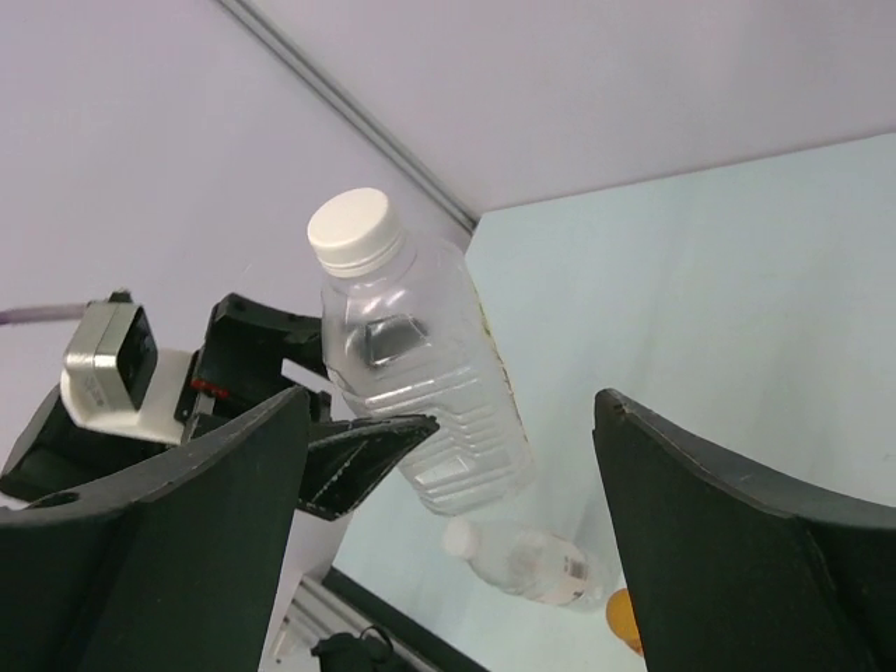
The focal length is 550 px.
Operator: Tell me the width of the bottle at pixel column 409, row 349 in the real world. Answer in centimetres.
Robot: 8.1 centimeters
Operator: From the camera, how far is the bottle at pixel column 409, row 349 (centimetres)?
Robot: 25.8 centimeters
